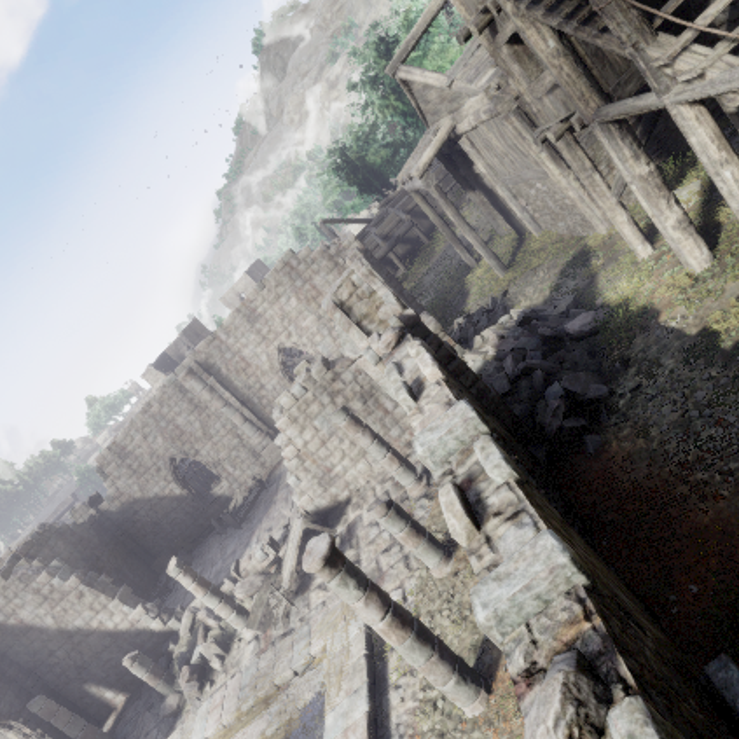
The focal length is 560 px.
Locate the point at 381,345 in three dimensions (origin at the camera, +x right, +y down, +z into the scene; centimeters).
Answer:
(19, -46, 1055)

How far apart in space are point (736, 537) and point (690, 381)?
135 inches

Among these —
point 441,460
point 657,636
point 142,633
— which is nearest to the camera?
point 657,636

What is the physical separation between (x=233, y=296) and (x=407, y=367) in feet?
228

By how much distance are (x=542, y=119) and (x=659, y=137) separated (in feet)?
19.7

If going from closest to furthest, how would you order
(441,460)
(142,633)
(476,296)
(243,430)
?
(441,460) < (142,633) < (476,296) < (243,430)

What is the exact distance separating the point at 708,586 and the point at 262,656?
11.4m

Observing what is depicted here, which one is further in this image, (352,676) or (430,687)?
(352,676)

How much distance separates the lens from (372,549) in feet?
50.7

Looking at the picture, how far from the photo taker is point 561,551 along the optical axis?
392 centimetres

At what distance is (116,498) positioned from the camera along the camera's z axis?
2883cm

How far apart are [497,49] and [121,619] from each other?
21246 mm

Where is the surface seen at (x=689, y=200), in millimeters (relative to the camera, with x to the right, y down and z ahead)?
(7862, -4208, 14528)

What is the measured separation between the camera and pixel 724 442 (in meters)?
8.94

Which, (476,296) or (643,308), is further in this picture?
(476,296)

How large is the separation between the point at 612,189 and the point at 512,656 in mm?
12661

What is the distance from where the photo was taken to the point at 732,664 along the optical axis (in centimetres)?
466

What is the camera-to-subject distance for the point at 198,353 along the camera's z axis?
26793 mm

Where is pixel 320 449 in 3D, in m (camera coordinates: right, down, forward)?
(-1.67, 2.65, 18.34)

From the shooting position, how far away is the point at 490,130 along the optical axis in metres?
18.4

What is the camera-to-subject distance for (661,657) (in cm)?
418

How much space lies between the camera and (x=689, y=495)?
28.7 ft
